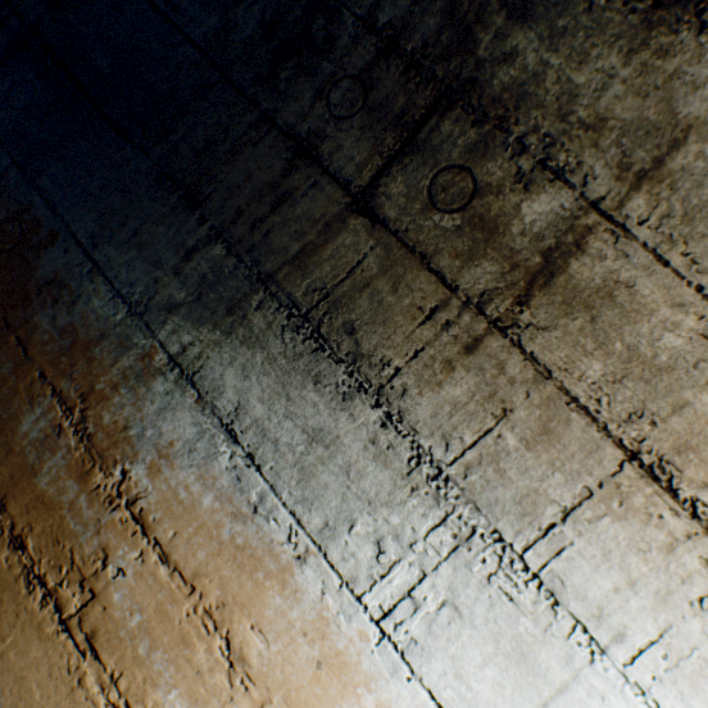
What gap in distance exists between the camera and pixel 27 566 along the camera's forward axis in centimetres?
117

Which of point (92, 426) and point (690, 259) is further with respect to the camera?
point (92, 426)

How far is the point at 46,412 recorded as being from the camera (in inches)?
47.7

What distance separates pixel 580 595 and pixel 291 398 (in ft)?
2.55

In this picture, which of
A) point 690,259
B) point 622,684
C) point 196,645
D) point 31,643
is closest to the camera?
point 690,259

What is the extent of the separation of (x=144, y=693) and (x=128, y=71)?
1.76m

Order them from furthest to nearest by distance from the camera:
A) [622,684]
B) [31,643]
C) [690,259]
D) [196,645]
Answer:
[31,643], [196,645], [622,684], [690,259]

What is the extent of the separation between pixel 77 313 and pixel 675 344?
153cm

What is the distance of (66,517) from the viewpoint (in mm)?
1161

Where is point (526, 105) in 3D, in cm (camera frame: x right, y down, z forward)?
(38, -55, 88)

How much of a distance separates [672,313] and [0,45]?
2.20m

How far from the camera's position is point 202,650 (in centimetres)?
104

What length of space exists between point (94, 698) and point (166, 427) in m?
0.69

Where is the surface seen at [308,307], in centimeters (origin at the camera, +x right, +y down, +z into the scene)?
(-12, -12, 108)

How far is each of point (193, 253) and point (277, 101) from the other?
49 cm

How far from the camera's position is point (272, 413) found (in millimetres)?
1066

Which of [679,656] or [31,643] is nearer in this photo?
[679,656]

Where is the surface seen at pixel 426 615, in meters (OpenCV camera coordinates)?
(0.16, 0.59, 0.94)

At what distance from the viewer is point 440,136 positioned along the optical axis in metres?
0.98

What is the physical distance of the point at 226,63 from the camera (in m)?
1.19

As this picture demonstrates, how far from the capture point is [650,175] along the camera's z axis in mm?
797

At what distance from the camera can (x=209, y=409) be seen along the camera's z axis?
1105mm

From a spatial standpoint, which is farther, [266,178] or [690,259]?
[266,178]
